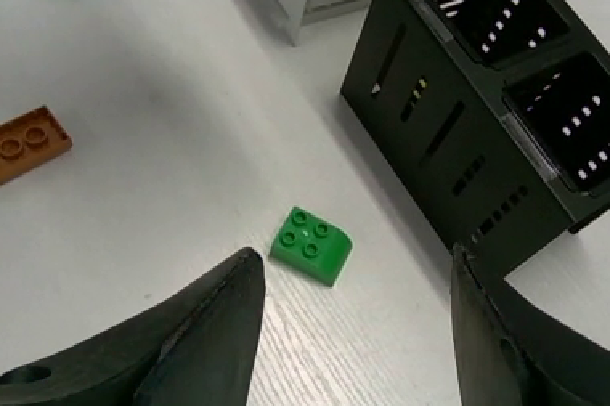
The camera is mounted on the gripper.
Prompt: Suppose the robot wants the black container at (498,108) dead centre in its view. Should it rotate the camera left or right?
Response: right

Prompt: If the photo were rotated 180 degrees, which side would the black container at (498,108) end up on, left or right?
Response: left

